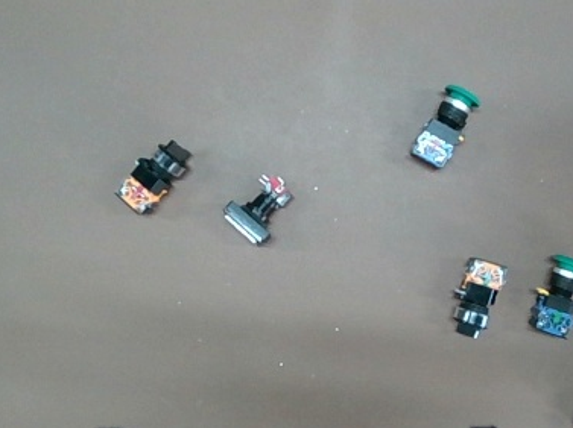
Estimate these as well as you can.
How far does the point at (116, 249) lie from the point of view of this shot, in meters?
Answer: It's about 0.617 meters away.
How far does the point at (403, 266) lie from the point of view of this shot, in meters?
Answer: It's about 0.593 meters away.
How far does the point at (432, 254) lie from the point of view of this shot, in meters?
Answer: It's about 0.590 meters away.
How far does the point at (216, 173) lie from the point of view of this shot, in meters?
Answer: It's about 0.609 meters away.
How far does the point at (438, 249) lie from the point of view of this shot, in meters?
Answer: It's about 0.590 meters away.
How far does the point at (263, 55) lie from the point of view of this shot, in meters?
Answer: It's about 0.605 meters away.
